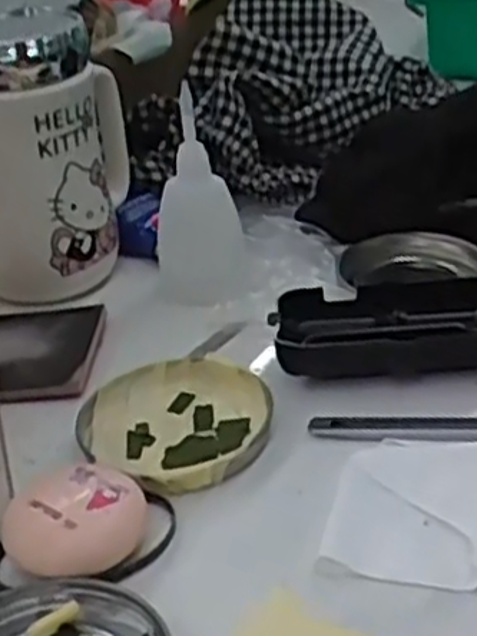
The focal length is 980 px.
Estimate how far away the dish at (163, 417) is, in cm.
40.7
